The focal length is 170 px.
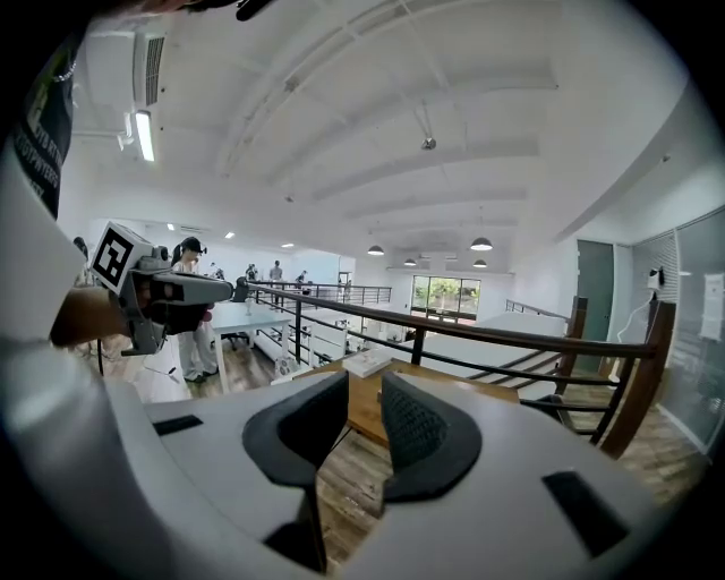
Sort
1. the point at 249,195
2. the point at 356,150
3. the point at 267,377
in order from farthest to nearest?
the point at 249,195 > the point at 356,150 > the point at 267,377

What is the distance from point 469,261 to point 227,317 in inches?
293.98

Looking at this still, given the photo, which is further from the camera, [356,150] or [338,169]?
[338,169]

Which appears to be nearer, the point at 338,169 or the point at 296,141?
the point at 296,141

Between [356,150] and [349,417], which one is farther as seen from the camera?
[356,150]

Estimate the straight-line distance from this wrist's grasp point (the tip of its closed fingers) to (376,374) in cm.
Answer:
89.3

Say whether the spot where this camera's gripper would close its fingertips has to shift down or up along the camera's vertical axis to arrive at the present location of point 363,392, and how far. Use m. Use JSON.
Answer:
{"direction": "down", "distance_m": 0.424}

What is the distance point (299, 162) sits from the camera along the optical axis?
3.13 m

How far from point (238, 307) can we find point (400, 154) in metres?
4.04

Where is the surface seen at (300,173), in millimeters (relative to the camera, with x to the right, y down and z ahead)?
(-1569, -2927, 3683)

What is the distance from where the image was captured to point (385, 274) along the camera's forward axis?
6.79 m

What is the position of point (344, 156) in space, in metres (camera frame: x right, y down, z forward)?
(-0.387, -2.856, 3.112)

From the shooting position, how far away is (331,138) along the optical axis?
97.97 inches

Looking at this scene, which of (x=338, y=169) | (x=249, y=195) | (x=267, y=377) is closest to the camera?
(x=267, y=377)

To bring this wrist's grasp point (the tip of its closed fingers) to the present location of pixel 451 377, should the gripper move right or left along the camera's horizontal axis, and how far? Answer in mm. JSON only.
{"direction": "right", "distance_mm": 510}

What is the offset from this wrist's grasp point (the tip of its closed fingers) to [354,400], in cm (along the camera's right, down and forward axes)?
(-3.2, 42.5, 55.3)

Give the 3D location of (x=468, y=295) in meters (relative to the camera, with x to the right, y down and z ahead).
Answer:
(4.164, 0.214, 6.112)

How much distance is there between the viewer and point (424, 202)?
4.43m

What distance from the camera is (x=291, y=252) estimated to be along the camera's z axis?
6169mm

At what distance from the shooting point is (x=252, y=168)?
10.276ft

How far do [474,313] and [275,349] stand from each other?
22.263ft

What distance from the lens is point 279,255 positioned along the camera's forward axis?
6020mm

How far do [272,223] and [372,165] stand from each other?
3.65 metres

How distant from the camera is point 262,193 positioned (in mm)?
4286

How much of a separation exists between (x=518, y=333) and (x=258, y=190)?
19.851 feet

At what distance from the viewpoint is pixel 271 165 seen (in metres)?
3.18

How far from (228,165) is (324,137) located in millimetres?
2361
